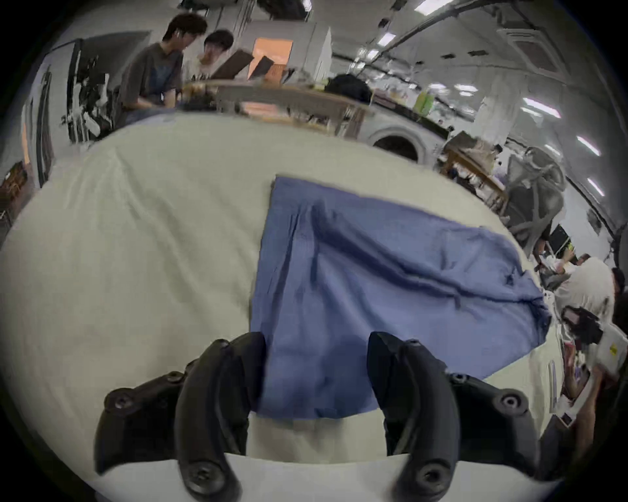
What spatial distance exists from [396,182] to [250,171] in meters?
0.355

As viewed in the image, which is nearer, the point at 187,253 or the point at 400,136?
the point at 187,253

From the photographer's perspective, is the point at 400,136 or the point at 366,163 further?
the point at 400,136

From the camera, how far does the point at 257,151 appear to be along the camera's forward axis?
335 millimetres

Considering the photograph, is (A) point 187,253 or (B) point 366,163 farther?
(B) point 366,163

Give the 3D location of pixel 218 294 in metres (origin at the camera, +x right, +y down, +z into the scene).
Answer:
(-0.074, 0.033, 0.129)

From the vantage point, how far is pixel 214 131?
0.397m

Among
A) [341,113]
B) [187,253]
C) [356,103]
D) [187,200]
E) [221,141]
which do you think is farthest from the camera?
[341,113]

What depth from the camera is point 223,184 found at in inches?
8.87

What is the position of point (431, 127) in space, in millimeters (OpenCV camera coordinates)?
(735, -783, 848)

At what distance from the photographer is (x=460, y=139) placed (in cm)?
107.7

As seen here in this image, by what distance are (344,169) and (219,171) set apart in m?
0.254

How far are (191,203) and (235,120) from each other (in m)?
0.561

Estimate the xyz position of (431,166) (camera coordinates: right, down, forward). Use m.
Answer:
(0.822, -0.594, 1.049)

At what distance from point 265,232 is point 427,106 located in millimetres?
1278

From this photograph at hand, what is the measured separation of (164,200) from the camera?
176 mm

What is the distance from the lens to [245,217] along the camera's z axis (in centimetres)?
19.3

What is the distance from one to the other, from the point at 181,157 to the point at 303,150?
0.271m

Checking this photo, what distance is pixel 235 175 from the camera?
24.9 cm

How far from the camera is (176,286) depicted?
120mm

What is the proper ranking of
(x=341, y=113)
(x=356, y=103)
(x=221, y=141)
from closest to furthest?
1. (x=221, y=141)
2. (x=356, y=103)
3. (x=341, y=113)

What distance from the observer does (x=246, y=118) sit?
0.597 m

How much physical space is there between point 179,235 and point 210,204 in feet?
0.193
